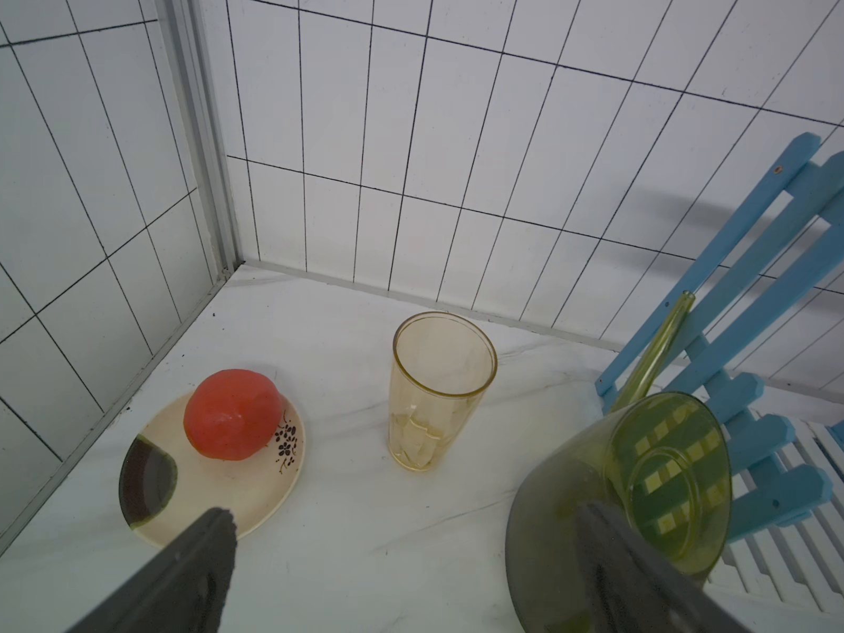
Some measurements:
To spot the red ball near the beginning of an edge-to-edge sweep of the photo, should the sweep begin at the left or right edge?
Left.
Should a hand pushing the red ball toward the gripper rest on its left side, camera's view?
Yes.
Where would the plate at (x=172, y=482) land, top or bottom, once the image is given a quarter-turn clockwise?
Top.
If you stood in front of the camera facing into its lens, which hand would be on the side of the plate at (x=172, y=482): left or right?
Right.
